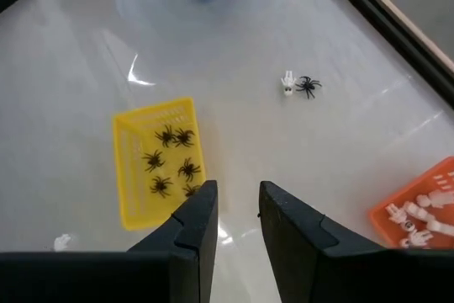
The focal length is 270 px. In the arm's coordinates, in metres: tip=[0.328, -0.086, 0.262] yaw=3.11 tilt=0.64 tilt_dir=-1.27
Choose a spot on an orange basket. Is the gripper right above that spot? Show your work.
Orange basket: at (447, 178)
Spot straight below the gripper: (272, 211)
Offset right in the image: about 0.196 m
Offset up in the image: about 0.034 m
Image right, in the arm's axes = (cos(yaw), sin(yaw)) = (cos(3.11), sin(3.11)) = (-1.000, 0.032)
Image up, in the arm's axes = (-sin(yaw), cos(yaw)) = (-0.032, -1.000)
Move = offset right * image right + offset up * image up = 0.196 * (-1.000, 0.032) + 0.034 * (-0.032, -1.000) = (-0.197, -0.028) m
Target = tip + move = (0.328, -0.086) + (-0.197, -0.028) = (0.131, -0.114) m
Distance to move = sqrt((-0.197)^2 + (-0.028)^2) = 0.199 m
Lined up (within 0.02 m)? 0.199 >= 0.02, so no
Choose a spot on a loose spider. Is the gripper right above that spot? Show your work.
Loose spider: at (307, 84)
Spot straight below the gripper: (272, 211)
Offset right in the image: about 0.055 m
Offset up in the image: about 0.169 m
Image right, in the arm's axes = (cos(yaw), sin(yaw)) = (cos(3.11), sin(3.11)) = (-1.000, 0.032)
Image up, in the arm's axes = (-sin(yaw), cos(yaw)) = (-0.032, -1.000)
Move = offset right * image right + offset up * image up = 0.055 * (-1.000, 0.032) + 0.169 * (-0.032, -1.000) = (-0.060, -0.167) m
Target = tip + move = (0.328, -0.086) + (-0.060, -0.167) = (0.268, -0.253) m
Distance to move = sqrt((-0.060)^2 + (-0.167)^2) = 0.177 m
Lined up (within 0.02 m)? 0.177 >= 0.02, so no
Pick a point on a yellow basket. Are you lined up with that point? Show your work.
Yellow basket: at (130, 126)
Spot straight below the gripper: (272, 211)
Offset right in the image: about -0.187 m
Offset up in the image: about 0.113 m
Image right, in the arm's axes = (cos(yaw), sin(yaw)) = (cos(3.11), sin(3.11)) = (-1.000, 0.032)
Image up, in the arm's axes = (-sin(yaw), cos(yaw)) = (-0.032, -1.000)
Move = offset right * image right + offset up * image up = -0.187 * (-1.000, 0.032) + 0.113 * (-0.032, -1.000) = (0.183, -0.119) m
Target = tip + move = (0.328, -0.086) + (0.183, -0.119) = (0.511, -0.205) m
Distance to move = sqrt(0.183^2 + (-0.119)^2) = 0.218 m
Lined up (within 0.02 m)? 0.218 >= 0.02, so no
